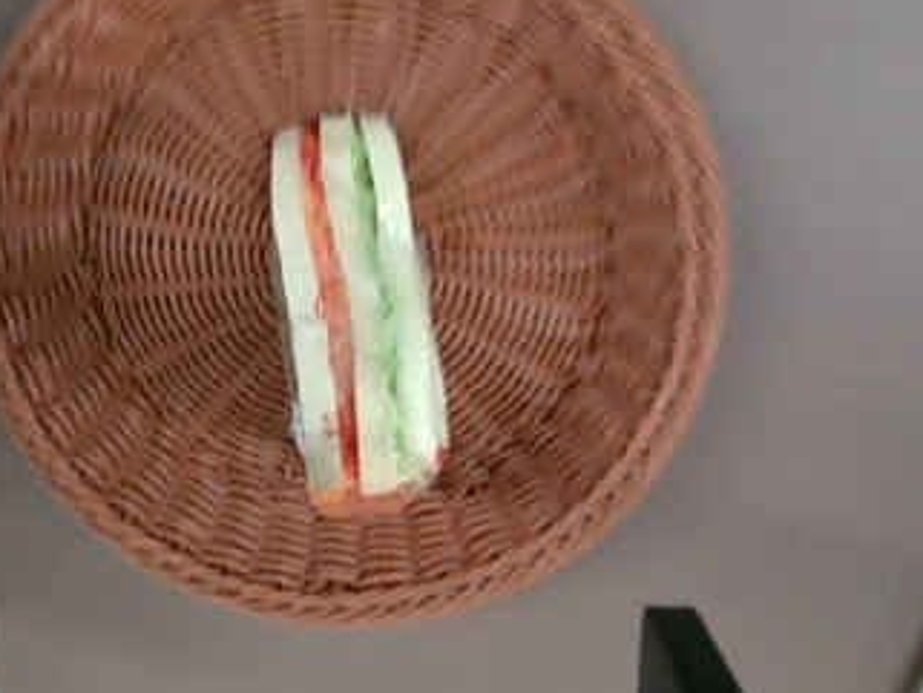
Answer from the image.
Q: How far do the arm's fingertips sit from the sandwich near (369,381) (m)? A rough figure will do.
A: It measures 0.22 meters.
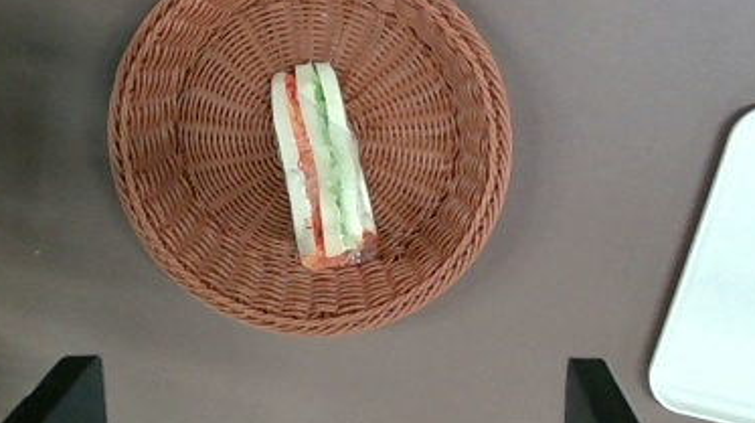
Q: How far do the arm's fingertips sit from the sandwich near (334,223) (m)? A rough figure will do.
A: It measures 0.36 meters.
